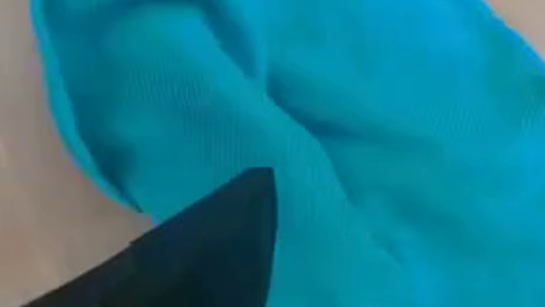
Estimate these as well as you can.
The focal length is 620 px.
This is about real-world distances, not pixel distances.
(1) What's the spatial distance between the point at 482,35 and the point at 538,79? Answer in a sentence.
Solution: It comes to 3.0cm.
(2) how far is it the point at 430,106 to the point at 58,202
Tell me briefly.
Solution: Best guess: 12.9cm.
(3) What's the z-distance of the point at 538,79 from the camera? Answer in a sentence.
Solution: The depth is 23.7cm.
